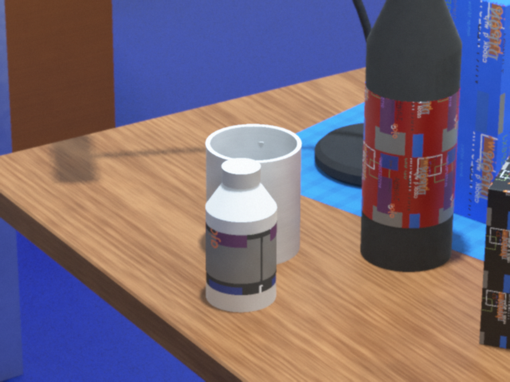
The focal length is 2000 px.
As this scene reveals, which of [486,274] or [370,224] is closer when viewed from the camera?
[486,274]

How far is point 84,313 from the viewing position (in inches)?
138.17

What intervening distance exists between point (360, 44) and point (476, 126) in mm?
3065

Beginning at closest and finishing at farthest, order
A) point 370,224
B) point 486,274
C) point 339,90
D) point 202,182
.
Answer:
point 486,274
point 370,224
point 202,182
point 339,90

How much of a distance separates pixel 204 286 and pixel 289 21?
3.304 meters

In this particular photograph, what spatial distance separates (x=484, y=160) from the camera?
1692mm

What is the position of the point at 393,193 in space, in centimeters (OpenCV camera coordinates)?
(11.1, 0.2, 160.6)

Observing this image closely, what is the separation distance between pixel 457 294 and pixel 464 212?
5.70 inches

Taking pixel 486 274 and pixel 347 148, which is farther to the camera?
pixel 347 148

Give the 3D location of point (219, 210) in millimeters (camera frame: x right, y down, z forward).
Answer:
(-27, 15, 1543)

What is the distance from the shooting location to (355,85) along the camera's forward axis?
2005 millimetres

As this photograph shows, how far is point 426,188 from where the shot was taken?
1602 mm

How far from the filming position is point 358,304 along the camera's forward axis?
62.27 inches

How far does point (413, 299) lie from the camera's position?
1.590 meters

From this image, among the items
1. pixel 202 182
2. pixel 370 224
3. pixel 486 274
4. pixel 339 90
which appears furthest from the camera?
pixel 339 90

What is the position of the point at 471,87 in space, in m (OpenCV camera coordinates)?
(0.181, -0.087, 1.677)

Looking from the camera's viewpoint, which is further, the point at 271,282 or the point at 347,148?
the point at 347,148

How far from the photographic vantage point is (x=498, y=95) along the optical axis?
166.1 centimetres

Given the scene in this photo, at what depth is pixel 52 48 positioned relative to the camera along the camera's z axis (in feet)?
13.241

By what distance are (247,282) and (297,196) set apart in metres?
0.113

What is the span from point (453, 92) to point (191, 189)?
0.982 ft

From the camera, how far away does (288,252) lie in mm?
1648

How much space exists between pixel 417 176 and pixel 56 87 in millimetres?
2544
